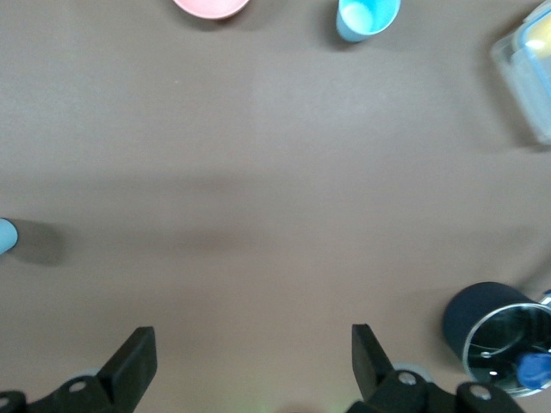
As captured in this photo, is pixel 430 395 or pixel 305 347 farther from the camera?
pixel 305 347

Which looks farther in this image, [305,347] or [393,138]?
[305,347]

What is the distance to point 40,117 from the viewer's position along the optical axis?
1.745 ft

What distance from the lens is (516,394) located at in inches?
20.77

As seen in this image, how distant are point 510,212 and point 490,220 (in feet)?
0.121

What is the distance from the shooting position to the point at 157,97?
0.525 m

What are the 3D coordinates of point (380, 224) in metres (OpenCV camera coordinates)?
(0.175, 0.028, 0.568)

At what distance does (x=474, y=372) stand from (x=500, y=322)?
9.0 centimetres

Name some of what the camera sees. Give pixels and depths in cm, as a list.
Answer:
- table [254, 353]: 62.3 cm
- dark pot [494, 335]: 53.2 cm

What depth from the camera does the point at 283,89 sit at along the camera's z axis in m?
0.522

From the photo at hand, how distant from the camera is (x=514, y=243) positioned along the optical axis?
57.4cm

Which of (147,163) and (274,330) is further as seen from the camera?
(274,330)

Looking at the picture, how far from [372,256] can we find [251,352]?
0.939 ft

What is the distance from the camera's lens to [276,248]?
579 mm

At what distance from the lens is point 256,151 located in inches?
21.39

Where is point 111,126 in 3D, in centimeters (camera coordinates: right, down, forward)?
(-26.9, -13.1, 53.5)

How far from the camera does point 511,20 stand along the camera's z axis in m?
0.497

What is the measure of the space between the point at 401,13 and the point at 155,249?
0.548 metres
